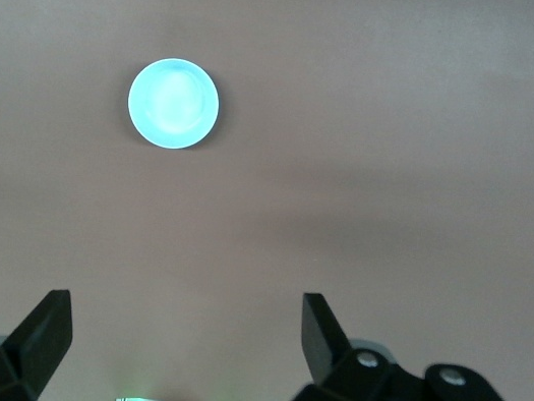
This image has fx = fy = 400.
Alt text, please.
Black gripper fingers and a round cyan object on a grey-beige surface.
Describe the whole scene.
A smooth, grey-beige surface fills most of the view, with a round cyan object near the upper left. Black gripper fingers enter from the lower left and lower right corners, the right one showing silver screws. A small sliver of something pale green is just visible at the bottom edge.
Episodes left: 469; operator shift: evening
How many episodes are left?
There are 469 episodes left.
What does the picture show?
A round, bright cyan object sits on a plain greyish surface, with black gripper fingers reaching in from the bottom of the view.
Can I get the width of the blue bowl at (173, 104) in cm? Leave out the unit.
12.6
